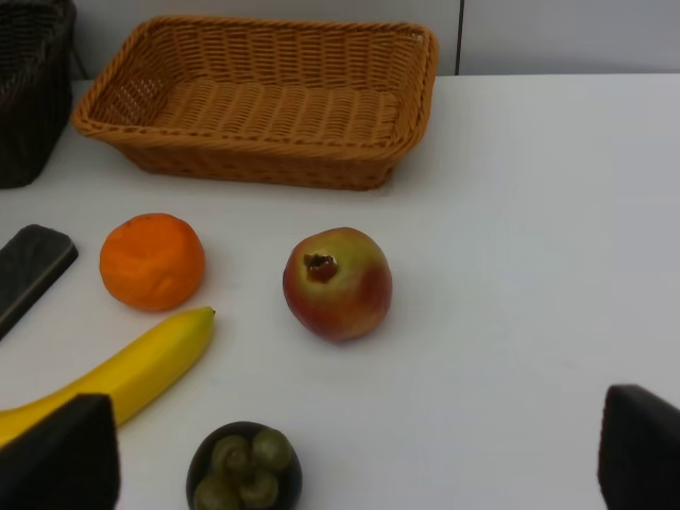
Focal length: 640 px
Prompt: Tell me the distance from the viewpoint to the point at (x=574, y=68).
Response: 668 mm

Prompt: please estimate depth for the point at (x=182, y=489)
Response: 391 mm

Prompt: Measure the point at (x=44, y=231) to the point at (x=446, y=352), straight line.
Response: 340 mm

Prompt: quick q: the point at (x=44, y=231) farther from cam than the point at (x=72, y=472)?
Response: yep

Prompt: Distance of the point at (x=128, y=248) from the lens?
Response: 457 mm

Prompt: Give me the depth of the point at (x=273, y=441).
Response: 343 mm

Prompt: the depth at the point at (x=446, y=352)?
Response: 441 mm

